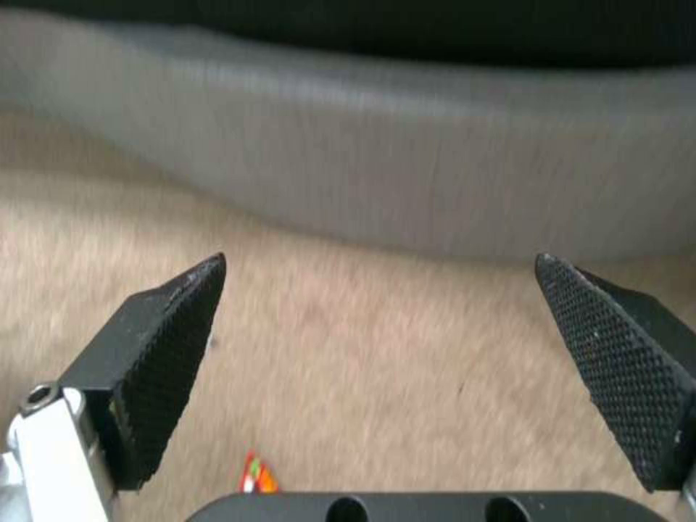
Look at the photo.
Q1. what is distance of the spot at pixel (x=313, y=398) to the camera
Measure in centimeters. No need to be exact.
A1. about 39 centimeters

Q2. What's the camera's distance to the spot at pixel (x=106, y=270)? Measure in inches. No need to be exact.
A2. about 20 inches

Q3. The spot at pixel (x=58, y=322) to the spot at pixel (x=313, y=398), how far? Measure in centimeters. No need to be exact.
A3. about 35 centimeters

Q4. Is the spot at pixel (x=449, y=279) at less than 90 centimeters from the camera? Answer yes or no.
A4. yes

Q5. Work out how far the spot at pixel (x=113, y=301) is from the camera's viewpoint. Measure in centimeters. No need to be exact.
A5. about 47 centimeters

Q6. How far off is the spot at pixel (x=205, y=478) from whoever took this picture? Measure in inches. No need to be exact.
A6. about 14 inches

